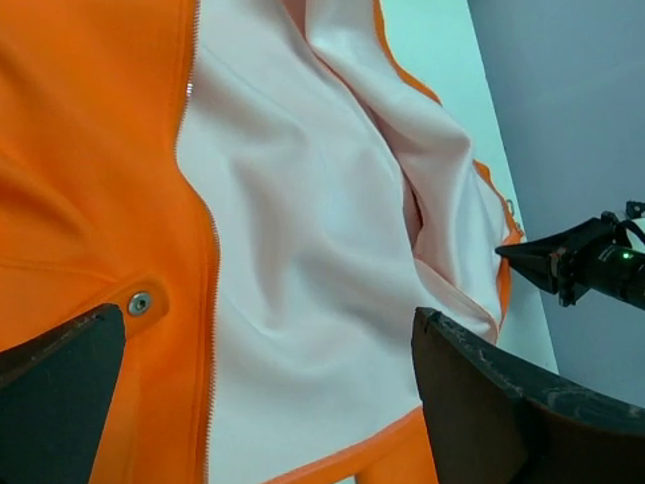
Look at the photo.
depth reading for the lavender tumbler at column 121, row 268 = lavender tumbler not found
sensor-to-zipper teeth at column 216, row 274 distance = 13.4 inches
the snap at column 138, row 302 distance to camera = 10.6 inches
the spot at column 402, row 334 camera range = 19.8 inches
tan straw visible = no
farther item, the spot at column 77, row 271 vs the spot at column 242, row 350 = the spot at column 242, row 350
